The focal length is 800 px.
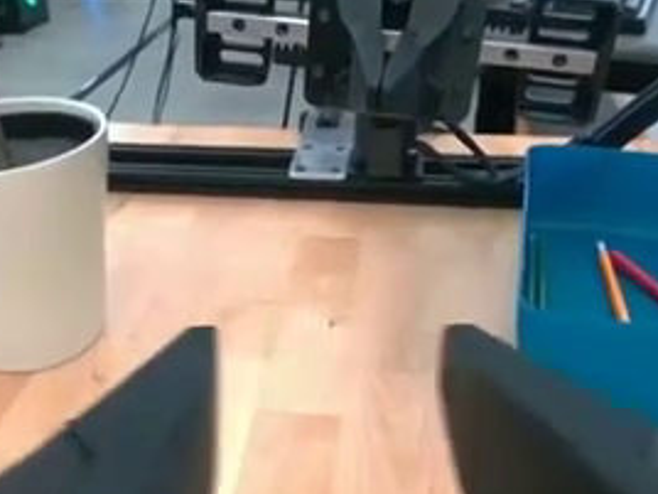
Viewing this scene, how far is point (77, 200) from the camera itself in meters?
0.438

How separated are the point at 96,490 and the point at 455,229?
0.599 meters

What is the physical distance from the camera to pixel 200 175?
703 millimetres

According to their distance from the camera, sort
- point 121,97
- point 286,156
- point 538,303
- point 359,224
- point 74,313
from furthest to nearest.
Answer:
point 121,97
point 286,156
point 359,224
point 538,303
point 74,313

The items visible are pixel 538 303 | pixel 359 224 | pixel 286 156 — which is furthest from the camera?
pixel 286 156

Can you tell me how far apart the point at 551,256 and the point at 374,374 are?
0.203 metres

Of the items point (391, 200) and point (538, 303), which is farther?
point (391, 200)

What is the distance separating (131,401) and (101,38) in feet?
14.757

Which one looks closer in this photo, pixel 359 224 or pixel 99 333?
pixel 99 333

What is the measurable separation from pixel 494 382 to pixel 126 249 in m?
0.554

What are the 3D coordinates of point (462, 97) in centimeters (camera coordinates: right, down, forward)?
(5.7, -6.4, 34.5)

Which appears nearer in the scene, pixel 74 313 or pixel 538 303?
pixel 74 313

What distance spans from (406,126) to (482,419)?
23.80 inches

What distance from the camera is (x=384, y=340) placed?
20.22 inches

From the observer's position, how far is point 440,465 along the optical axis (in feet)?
1.357

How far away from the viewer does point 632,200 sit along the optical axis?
0.627 meters

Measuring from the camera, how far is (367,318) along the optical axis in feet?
1.751

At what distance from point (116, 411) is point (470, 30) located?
0.286 meters

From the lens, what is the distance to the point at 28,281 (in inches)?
17.29

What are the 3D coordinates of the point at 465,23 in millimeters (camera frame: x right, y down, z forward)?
(55, -91, 328)

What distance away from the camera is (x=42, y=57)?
12.850ft

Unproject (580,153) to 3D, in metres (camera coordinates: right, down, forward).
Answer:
(0.190, -0.071, 0.620)

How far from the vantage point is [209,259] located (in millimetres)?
603
